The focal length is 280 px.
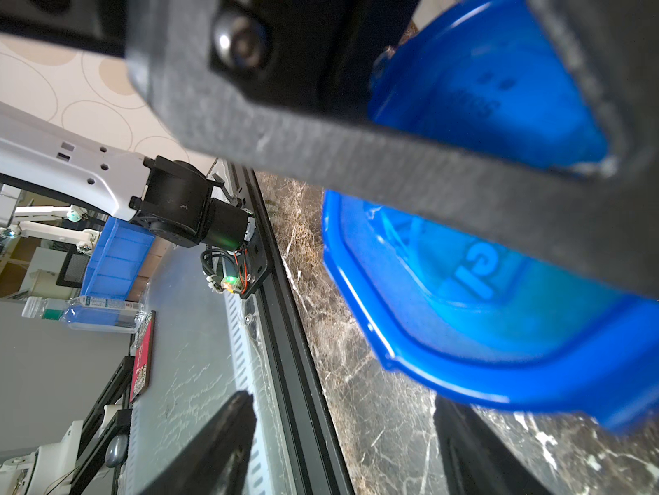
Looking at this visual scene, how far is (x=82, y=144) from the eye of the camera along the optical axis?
0.945 feet

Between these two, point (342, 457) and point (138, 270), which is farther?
point (138, 270)

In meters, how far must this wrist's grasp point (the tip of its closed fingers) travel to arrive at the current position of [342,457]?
0.172

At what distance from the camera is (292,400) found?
28.1cm

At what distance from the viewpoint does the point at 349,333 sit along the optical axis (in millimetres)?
255

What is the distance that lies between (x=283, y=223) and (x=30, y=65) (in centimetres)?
49.9

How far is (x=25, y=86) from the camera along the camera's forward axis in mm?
490

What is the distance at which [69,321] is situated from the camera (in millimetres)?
651

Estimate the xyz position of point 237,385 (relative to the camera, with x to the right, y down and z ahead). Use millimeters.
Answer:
(-114, 160, 353)

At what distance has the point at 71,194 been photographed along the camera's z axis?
0.289 meters

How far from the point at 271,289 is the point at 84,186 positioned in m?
0.213

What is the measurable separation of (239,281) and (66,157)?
209mm

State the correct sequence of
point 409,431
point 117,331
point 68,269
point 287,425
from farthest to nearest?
point 68,269, point 117,331, point 287,425, point 409,431

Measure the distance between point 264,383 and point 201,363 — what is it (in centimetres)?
17.6

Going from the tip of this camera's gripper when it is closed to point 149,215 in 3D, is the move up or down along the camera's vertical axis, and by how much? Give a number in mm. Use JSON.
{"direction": "up", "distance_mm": 84}

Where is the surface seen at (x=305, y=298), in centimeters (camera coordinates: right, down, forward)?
(-2.6, 5.3, 31.2)

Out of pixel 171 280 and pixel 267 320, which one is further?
pixel 171 280

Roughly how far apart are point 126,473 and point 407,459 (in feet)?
1.931

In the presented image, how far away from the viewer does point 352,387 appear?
23.8cm

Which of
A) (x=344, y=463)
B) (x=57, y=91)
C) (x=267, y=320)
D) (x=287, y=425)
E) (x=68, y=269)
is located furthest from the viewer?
(x=68, y=269)

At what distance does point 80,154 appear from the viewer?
28.6 centimetres

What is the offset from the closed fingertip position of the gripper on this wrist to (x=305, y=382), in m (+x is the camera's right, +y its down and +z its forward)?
(-0.029, 0.075, 0.182)

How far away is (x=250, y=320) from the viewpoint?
0.371m

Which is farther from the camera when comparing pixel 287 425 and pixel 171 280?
pixel 171 280

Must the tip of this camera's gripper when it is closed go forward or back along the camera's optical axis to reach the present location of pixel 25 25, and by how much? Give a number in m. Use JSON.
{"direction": "back", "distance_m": 0.051}

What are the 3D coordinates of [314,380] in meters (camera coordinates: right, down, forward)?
(-0.014, 0.120, 0.269)

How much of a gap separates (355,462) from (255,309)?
0.687 feet
